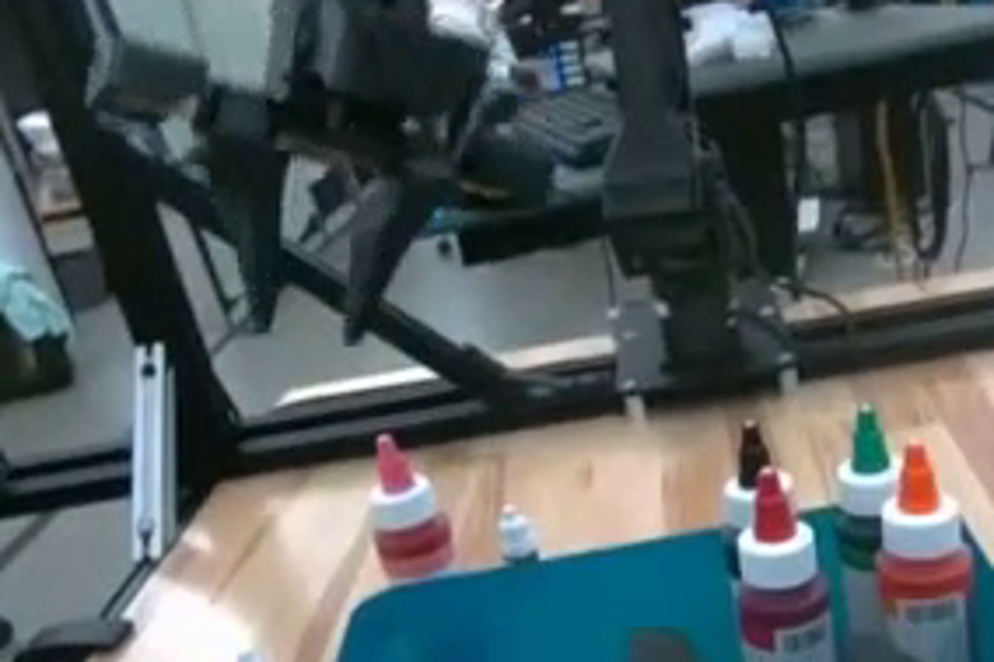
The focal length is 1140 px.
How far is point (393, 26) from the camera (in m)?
0.422
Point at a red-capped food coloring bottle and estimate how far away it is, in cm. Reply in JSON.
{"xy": [785, 628], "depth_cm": 40.3}
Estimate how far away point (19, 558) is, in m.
2.911
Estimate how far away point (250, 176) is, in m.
0.446
